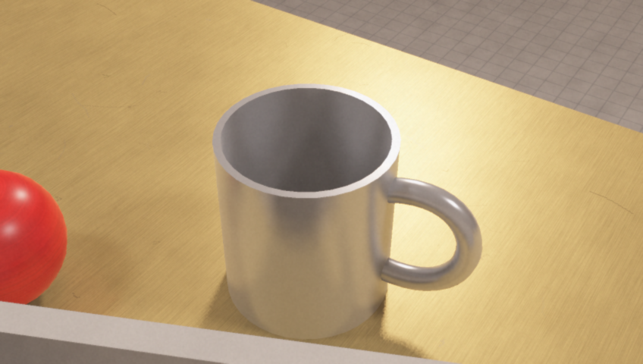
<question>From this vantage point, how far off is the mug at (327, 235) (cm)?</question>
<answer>28.1 centimetres from the camera.</answer>
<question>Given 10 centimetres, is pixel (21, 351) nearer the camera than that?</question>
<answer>Nope</answer>
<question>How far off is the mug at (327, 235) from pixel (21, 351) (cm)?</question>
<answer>Estimated: 10.8 centimetres.</answer>
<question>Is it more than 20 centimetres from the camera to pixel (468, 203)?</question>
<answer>Yep</answer>
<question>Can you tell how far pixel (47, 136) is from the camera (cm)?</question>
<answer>The camera is 41.9 centimetres from pixel (47, 136).</answer>
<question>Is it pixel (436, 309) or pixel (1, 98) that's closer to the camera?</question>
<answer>pixel (436, 309)</answer>
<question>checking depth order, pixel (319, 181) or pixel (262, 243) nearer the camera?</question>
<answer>Pixel (262, 243) is closer to the camera.</answer>
